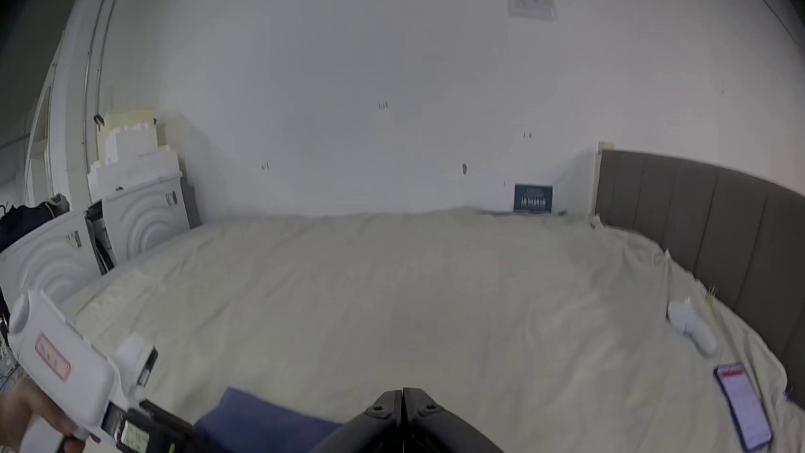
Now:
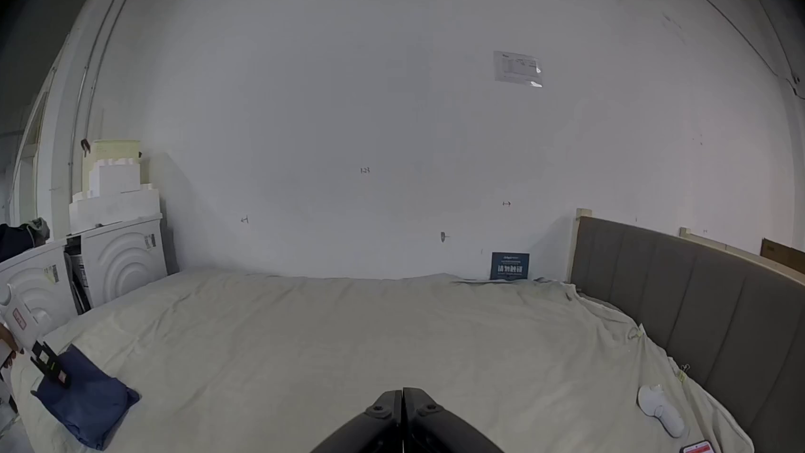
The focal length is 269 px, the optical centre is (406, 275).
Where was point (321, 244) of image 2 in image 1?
[342, 182]
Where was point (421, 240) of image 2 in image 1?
[442, 173]
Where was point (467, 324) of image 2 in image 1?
[491, 242]
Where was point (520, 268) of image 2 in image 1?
[543, 201]
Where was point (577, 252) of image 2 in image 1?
[600, 185]
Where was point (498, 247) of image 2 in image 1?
[520, 179]
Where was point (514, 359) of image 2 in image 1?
[539, 270]
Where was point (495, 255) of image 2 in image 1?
[518, 187]
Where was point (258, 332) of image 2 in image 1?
[280, 257]
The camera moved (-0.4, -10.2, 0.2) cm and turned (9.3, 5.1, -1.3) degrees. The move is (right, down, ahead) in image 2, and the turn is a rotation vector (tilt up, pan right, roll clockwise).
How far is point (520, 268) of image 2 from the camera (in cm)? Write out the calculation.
Match in image 1: (543, 201)
Lens distortion: too large to triangulate
Estimated depth ≈ 114.8 cm
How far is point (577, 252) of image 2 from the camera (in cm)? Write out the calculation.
Match in image 1: (600, 185)
Lens distortion: too large to triangulate
Estimated depth ≈ 98.0 cm
